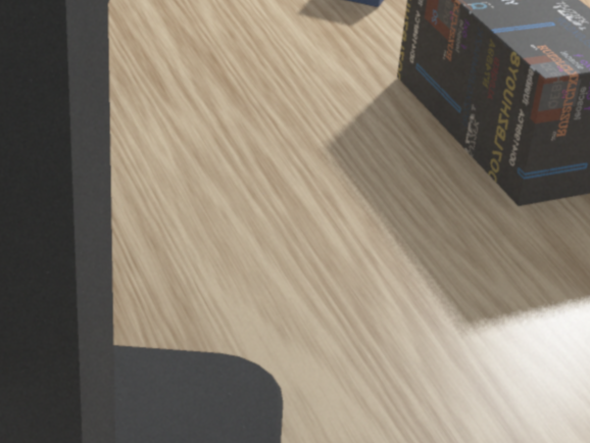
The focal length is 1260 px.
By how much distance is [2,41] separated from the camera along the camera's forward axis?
26.9 centimetres

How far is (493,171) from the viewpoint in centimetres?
62.9

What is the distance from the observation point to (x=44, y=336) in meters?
0.314

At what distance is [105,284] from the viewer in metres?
0.358

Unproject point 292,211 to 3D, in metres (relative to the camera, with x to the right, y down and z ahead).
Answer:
(-0.001, -0.005, 0.596)

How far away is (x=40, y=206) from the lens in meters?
0.292

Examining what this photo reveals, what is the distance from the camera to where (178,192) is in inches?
23.70

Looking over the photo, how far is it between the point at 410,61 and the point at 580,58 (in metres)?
0.124

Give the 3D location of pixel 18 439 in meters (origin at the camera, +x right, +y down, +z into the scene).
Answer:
(-0.073, 0.058, 0.335)

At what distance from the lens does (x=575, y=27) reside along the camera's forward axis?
0.621m

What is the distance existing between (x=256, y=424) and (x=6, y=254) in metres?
0.182

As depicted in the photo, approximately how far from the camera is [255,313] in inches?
20.88

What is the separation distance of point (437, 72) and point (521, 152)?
0.284ft

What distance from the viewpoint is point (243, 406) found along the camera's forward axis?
46.9 centimetres

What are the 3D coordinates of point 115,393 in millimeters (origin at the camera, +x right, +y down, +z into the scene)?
(-67, 64, 470)
